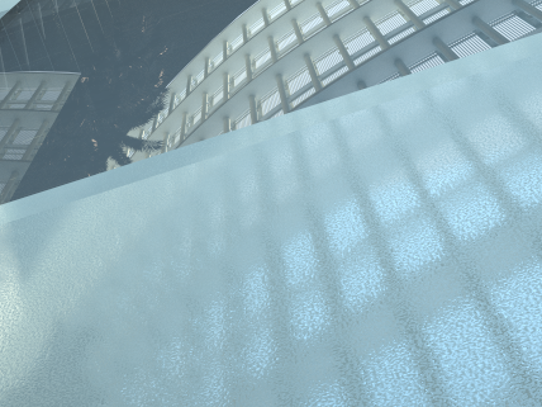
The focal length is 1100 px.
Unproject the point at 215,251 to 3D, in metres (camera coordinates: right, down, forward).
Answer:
(-0.22, 0.20, 4.45)

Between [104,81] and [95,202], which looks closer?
[95,202]

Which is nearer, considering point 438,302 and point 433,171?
point 438,302

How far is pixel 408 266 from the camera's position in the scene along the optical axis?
3727 mm

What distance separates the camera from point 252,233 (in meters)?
4.51

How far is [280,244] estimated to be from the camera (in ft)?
14.1

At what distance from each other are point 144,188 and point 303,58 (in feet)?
7.47

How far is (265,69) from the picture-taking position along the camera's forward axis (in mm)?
7638

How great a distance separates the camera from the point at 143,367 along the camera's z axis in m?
3.62

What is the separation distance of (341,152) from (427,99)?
65 cm

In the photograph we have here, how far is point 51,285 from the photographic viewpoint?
4680mm

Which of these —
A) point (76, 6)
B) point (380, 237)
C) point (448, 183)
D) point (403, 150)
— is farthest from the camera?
point (76, 6)

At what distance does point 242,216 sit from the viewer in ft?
15.6

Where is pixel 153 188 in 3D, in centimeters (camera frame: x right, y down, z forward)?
(-59, -7, 559)

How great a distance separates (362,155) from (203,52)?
13.6 ft

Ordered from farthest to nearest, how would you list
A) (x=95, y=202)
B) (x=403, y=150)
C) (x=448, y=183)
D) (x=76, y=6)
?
(x=76, y=6)
(x=95, y=202)
(x=403, y=150)
(x=448, y=183)

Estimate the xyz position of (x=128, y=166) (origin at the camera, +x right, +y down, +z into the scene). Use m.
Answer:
(-0.81, -0.20, 6.32)

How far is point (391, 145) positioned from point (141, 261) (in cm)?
127

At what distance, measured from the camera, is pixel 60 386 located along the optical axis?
3.69 meters

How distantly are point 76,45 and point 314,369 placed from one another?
894 cm

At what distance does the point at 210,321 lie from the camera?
3.81 metres

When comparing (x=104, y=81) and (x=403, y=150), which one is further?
(x=104, y=81)

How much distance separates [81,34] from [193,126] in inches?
232
